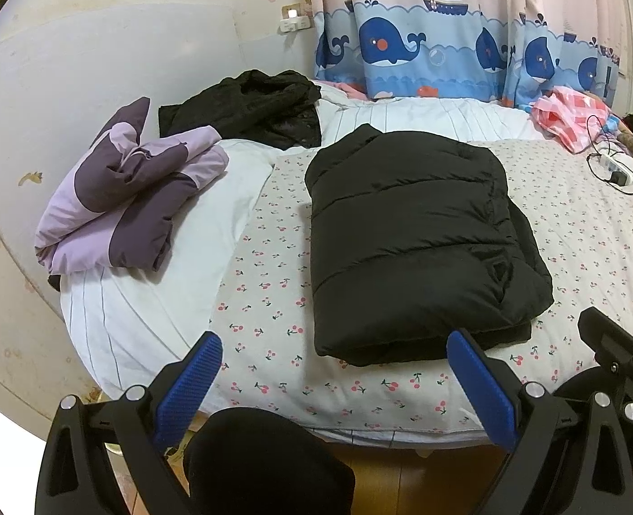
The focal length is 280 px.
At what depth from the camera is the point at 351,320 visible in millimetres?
237

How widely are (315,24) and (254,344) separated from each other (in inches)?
50.98

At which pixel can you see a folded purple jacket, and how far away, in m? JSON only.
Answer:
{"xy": [125, 193], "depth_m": 0.297}

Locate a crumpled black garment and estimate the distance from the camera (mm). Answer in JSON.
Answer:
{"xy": [247, 107], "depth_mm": 726}

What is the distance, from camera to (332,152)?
17.27 inches

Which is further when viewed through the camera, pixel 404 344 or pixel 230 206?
pixel 230 206

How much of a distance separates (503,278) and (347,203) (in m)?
0.196

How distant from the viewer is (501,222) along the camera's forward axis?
0.910 ft

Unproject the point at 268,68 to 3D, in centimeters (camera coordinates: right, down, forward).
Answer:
(-26.5, -97.6, 118.9)

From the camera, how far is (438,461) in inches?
19.76

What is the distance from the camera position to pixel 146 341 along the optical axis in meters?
0.332

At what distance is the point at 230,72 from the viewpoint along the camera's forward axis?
3.567 feet

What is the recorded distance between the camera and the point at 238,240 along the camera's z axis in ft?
1.593

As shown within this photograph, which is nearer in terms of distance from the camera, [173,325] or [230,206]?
[173,325]

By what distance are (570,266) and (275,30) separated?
1.508 metres

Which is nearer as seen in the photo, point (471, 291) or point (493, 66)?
point (471, 291)

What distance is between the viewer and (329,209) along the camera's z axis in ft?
1.106

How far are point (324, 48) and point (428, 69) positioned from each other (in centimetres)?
48.1

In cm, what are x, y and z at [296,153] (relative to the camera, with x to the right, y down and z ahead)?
(-6.4, -31.2, 79.7)

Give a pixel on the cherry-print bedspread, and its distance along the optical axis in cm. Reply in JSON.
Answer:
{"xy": [270, 279], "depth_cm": 41.1}

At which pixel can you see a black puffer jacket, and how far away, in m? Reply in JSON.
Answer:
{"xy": [415, 243], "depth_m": 0.244}
